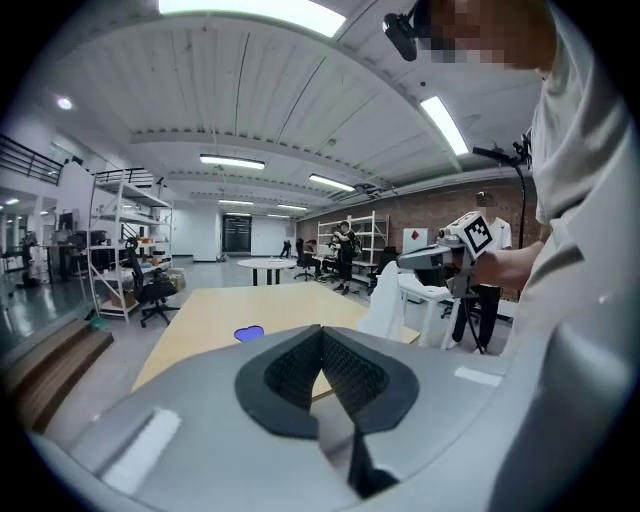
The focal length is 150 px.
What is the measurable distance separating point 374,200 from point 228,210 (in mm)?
5349

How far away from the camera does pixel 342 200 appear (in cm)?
489.4

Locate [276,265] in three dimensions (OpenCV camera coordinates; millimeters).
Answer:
(-668, 189, 2367)

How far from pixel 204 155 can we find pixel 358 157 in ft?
9.695

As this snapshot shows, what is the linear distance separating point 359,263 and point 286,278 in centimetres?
222.2

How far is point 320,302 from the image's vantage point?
0.955 meters

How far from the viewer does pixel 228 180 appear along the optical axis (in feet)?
12.308

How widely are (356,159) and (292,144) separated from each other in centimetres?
136.4

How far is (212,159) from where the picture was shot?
211.4cm

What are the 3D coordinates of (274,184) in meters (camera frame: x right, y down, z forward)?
(-1.359, -2.162, 4.371)

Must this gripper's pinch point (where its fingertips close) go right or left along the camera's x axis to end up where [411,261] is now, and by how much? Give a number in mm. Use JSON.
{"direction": "right", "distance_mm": 173}

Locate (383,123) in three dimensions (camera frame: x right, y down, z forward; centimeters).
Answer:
(96.2, -192.4, 171.2)

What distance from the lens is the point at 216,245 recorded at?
18.739ft

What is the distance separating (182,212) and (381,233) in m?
7.555

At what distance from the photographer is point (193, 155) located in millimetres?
2390

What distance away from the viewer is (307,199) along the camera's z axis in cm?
561.8

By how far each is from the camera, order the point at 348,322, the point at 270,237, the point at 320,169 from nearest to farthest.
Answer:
1. the point at 348,322
2. the point at 320,169
3. the point at 270,237

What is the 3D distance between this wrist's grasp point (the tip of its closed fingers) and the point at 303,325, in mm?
632

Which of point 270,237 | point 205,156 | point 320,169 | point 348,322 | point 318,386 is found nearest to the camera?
point 318,386

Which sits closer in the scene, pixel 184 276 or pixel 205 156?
pixel 205 156

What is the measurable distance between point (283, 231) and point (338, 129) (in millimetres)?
4683

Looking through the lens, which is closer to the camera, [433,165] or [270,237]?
[433,165]

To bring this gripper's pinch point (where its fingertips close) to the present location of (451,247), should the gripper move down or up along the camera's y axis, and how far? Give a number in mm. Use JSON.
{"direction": "up", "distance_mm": 65}

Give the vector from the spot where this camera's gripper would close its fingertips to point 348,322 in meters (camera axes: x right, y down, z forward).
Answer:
(0.143, 0.289, 0.595)

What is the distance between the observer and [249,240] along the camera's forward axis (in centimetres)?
581.8

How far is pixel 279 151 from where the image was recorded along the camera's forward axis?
7.938 feet

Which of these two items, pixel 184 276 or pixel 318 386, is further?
pixel 184 276
